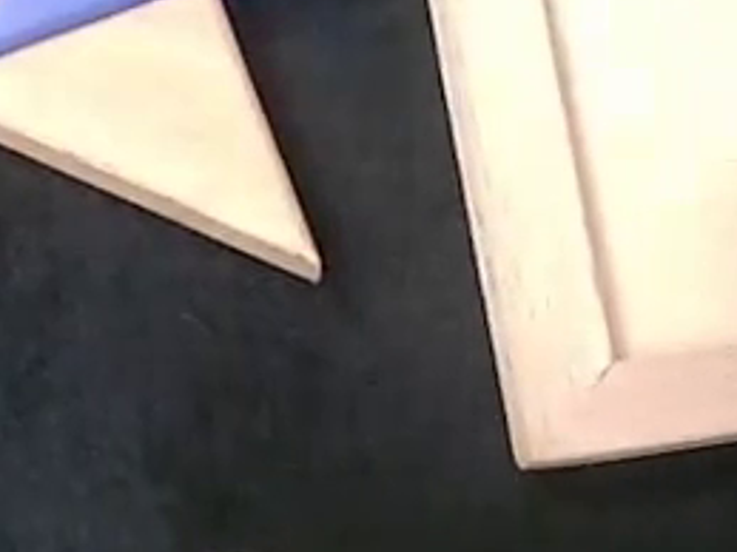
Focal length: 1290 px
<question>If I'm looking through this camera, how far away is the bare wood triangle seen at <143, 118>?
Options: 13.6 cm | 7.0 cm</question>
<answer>13.6 cm</answer>
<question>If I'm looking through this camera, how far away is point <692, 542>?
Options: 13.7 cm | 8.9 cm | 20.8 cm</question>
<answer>13.7 cm</answer>
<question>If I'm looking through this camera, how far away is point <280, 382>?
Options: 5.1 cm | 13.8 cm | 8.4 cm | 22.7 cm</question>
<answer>13.8 cm</answer>
